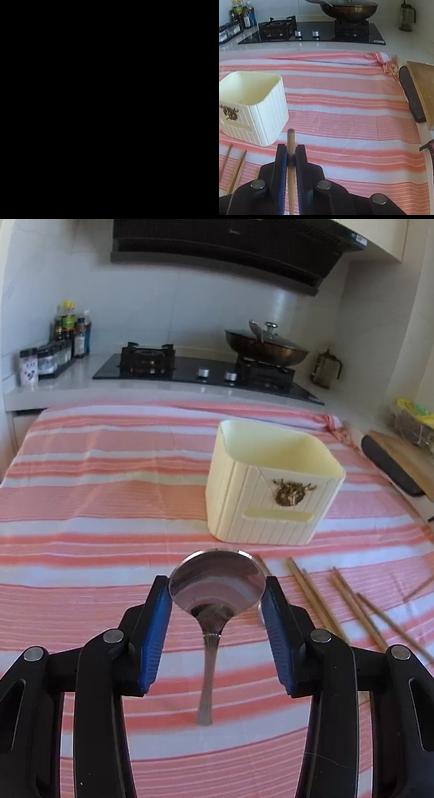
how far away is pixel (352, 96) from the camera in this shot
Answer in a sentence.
Along the camera's viewing axis, pixel (352, 96) is 54.0 centimetres out.
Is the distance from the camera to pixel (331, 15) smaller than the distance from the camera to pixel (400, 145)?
No
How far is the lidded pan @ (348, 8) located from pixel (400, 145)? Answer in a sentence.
Measured in 3D, the distance from the lidded pan @ (348, 8) to pixel (400, 145) is 65.7 centimetres.
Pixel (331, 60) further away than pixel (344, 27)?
No
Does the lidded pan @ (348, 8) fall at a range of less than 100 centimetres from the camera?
Yes
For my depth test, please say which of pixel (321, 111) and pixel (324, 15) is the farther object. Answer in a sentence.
Comparing pixel (321, 111) with pixel (324, 15), the object at greater depth is pixel (324, 15).
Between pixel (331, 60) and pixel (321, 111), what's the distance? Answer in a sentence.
The actual distance between pixel (331, 60) and pixel (321, 111) is close to 29.2 centimetres.
